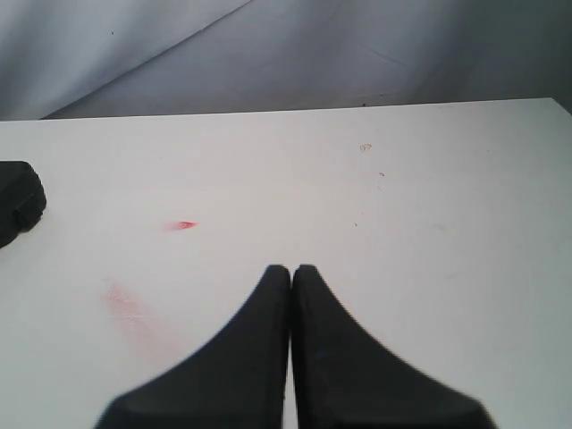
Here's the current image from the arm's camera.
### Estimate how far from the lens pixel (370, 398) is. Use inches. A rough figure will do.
Close to 2 in.

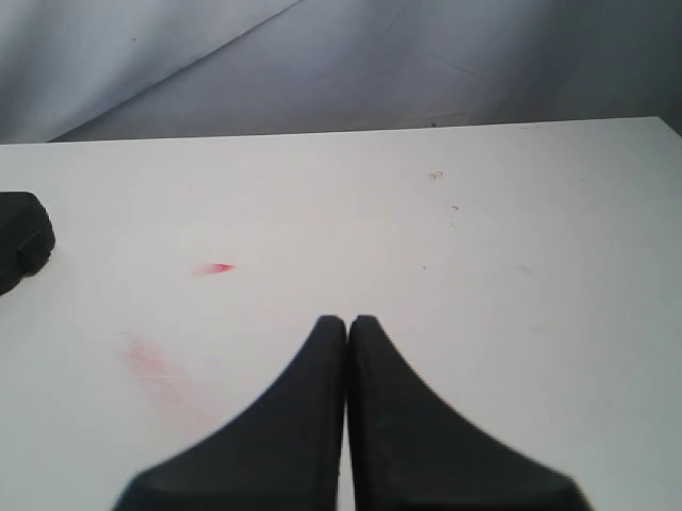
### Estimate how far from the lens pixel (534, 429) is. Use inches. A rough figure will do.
Close to 12 in.

